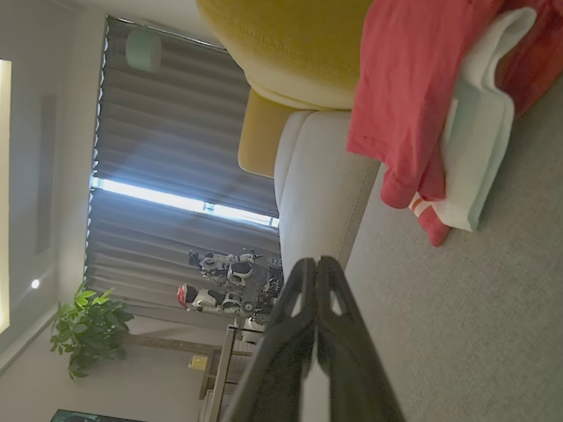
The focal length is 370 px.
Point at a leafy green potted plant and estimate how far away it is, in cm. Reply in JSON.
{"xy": [89, 330], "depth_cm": 330.9}
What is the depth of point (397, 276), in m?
0.301
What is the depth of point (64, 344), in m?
3.278
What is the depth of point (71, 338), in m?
3.257
